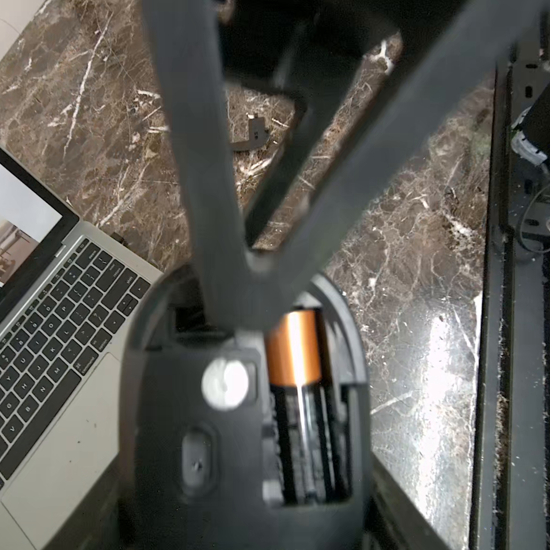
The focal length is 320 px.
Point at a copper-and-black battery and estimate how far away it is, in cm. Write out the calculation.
Location: (293, 348)
Edges: (272, 410), (327, 404)
Size in the image = sqrt((327 - 272)**2 + (410 - 404)**2) = 55 px
Physical size ~ 1.3 cm
Depth = focal length * physical size / size in the image = 320 * 1.3 / 55 = 7.6 cm
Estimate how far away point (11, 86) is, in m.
0.49
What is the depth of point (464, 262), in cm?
28.0
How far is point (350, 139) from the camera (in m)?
0.06
